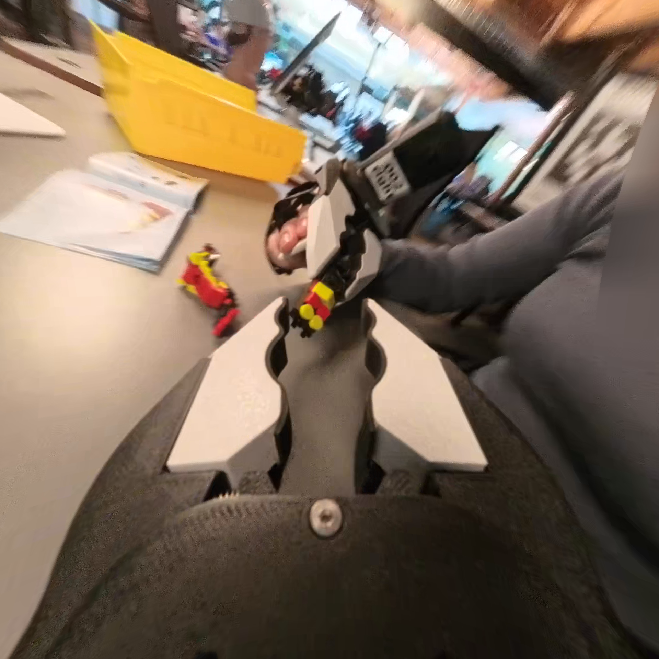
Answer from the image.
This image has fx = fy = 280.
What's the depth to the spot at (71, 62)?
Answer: 0.560 metres.
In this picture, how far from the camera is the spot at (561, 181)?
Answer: 0.668 metres.
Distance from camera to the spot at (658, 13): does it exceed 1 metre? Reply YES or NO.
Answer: YES.
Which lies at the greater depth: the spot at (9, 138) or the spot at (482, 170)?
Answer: The spot at (482, 170).
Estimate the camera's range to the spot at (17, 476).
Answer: 0.112 metres.
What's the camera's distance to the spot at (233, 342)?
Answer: 0.101 metres.
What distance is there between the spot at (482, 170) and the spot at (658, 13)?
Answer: 2.153 metres.
